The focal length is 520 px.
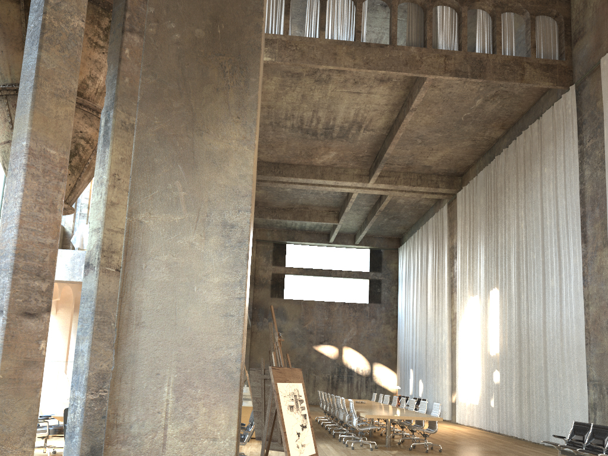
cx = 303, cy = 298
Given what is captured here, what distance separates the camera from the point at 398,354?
2746 cm

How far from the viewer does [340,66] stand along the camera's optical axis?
40.8 ft

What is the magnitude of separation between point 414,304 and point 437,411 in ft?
46.2

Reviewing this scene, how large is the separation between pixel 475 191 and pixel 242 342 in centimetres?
1567

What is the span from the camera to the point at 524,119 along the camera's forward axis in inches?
601

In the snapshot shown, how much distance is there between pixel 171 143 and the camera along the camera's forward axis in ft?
15.5

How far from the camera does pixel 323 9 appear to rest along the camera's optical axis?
12.6 metres

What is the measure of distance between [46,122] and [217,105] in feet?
4.94

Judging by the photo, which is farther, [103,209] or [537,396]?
[537,396]

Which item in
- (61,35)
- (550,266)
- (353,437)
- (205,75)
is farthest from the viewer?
(550,266)

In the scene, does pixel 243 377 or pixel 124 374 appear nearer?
pixel 124 374

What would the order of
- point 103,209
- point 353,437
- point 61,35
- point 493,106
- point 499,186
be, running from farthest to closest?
point 499,186 → point 493,106 → point 353,437 → point 103,209 → point 61,35

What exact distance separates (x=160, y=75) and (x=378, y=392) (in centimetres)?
2498

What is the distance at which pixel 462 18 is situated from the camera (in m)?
12.9

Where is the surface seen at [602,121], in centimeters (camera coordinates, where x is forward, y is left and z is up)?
(1161, -664, 394)

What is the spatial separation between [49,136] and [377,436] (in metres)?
11.6

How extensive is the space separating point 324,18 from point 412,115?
11.9 ft

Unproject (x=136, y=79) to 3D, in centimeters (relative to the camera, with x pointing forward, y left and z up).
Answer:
(608, 196, 255)

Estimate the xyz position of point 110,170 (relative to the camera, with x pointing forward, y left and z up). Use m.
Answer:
(5.77, 2.14, 1.41)

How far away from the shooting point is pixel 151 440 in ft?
14.2

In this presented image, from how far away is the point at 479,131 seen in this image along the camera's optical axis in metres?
16.5

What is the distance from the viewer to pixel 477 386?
1714 cm

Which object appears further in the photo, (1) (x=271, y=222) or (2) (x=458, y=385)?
(1) (x=271, y=222)
